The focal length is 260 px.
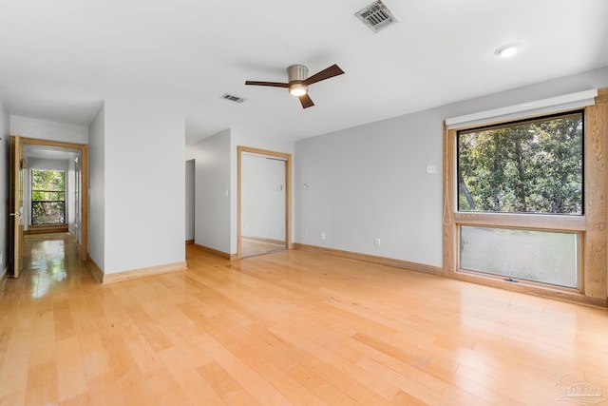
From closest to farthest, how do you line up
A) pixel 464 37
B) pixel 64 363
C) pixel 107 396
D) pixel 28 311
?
1. pixel 107 396
2. pixel 64 363
3. pixel 464 37
4. pixel 28 311

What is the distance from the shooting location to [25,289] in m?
3.23

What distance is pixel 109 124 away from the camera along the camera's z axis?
3.49 meters

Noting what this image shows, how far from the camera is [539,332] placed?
88.1 inches

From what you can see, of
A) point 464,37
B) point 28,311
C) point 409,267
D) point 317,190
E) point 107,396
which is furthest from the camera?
point 317,190

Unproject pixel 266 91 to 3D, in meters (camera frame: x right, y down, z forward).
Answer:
(-0.46, -1.37, 3.28)

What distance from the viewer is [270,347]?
6.56ft

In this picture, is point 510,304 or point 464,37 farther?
point 510,304

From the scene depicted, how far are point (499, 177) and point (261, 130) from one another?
3.89 m

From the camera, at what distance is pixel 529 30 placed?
2.11 m

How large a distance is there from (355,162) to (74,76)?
13.1 ft

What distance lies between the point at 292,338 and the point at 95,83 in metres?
3.42

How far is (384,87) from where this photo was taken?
319 centimetres

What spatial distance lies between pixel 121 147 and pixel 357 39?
328 centimetres

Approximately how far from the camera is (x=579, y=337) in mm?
2160

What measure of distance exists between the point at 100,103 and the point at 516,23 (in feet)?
15.3

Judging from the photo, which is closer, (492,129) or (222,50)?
(222,50)

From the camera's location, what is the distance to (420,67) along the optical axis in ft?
8.80

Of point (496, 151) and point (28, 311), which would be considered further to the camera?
point (496, 151)

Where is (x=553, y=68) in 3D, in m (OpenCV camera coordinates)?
(2.57, -1.38, 2.73)

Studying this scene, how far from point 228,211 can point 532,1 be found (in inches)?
176

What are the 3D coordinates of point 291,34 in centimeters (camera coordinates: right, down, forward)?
(-10, -136, 214)

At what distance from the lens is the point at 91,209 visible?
442 centimetres
